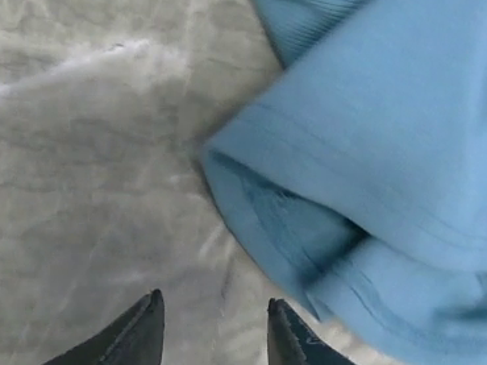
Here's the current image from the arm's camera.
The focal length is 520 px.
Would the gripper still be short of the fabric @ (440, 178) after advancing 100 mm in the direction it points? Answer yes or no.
no
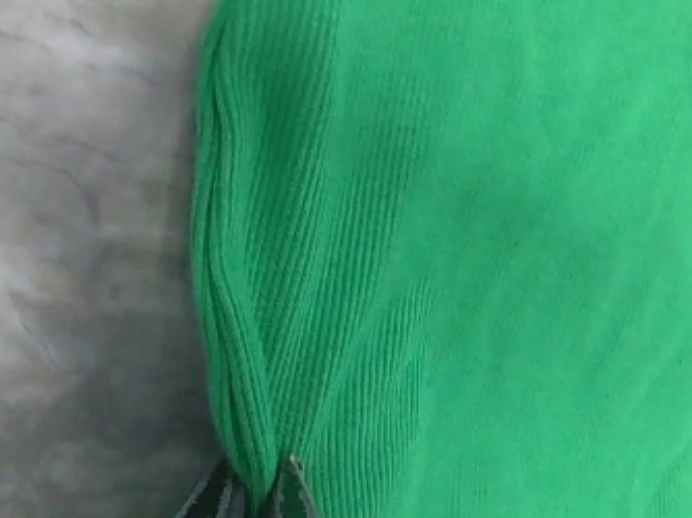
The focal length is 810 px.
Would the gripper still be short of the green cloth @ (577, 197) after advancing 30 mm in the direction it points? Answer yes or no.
yes
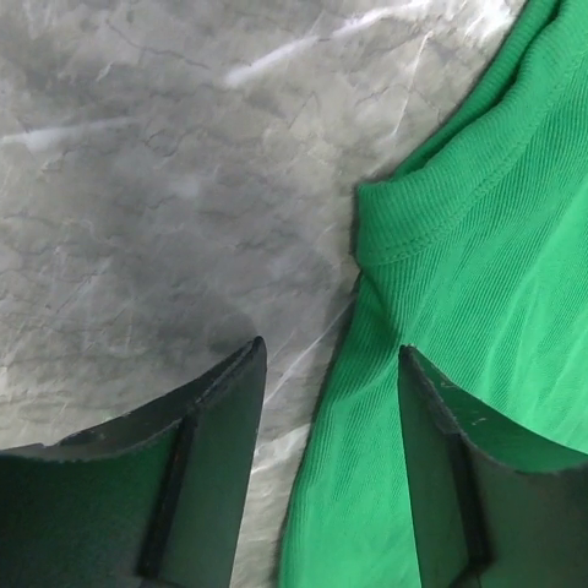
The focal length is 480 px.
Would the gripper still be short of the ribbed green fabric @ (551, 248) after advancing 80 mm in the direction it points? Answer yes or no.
no
